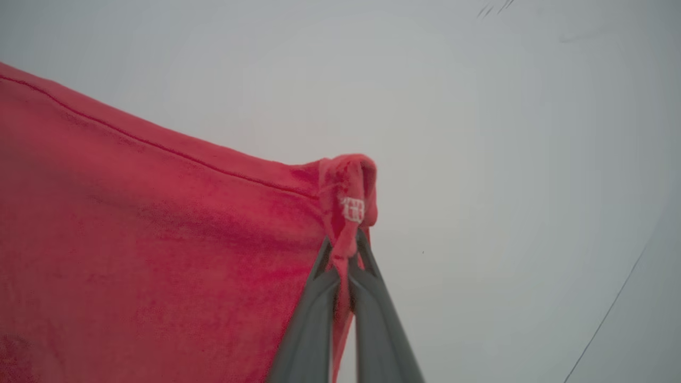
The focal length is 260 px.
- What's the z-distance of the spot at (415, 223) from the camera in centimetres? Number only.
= 21.4
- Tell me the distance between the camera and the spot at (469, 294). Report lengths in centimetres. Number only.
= 21.5
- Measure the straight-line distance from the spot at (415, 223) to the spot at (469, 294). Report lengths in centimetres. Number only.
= 7.4
